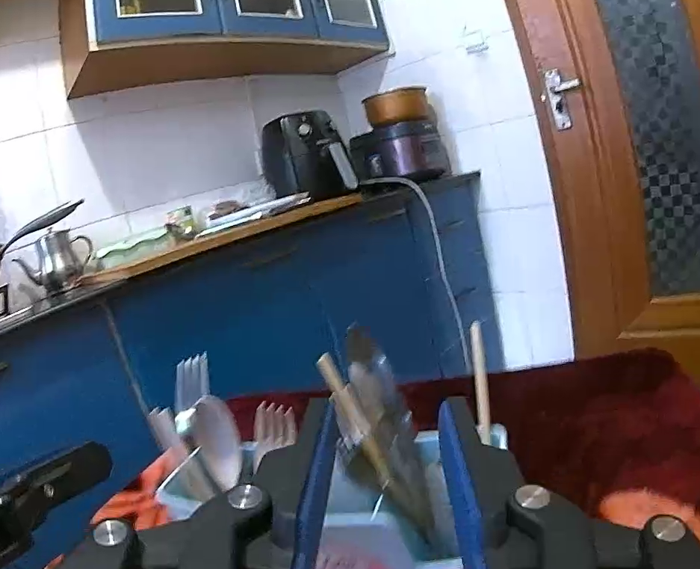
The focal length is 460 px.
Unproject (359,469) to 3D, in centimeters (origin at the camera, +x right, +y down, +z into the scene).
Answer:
(0.4, 9.7, 22.7)

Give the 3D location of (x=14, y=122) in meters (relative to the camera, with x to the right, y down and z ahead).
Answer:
(-0.929, -0.443, 0.953)

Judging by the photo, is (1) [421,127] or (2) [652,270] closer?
(2) [652,270]

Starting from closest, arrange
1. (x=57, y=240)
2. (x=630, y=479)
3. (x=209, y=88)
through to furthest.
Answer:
(x=630, y=479)
(x=57, y=240)
(x=209, y=88)

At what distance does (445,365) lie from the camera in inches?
54.70

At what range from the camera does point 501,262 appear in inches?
62.01

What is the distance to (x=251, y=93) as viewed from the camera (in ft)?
4.91

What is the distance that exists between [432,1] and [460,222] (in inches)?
32.18

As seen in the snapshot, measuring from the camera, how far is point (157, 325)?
0.77m

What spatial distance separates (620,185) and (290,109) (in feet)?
3.83

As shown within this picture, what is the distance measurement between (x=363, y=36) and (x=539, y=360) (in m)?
1.35

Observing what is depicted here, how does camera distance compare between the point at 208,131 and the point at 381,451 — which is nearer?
the point at 381,451

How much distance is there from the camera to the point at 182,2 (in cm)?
98.4

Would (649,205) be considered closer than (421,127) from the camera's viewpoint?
Yes

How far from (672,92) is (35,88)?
70.17 inches

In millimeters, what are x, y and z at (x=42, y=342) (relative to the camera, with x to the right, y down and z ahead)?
(-506, 91, 625)

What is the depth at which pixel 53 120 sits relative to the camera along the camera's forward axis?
1035mm

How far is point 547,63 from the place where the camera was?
114.2 cm

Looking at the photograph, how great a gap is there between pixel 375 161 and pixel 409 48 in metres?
0.49

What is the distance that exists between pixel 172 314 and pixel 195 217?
583 millimetres

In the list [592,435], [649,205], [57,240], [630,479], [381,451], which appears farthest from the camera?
[649,205]

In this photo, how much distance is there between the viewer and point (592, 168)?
1.17 meters

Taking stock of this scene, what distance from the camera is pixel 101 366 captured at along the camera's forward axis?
2.286 feet
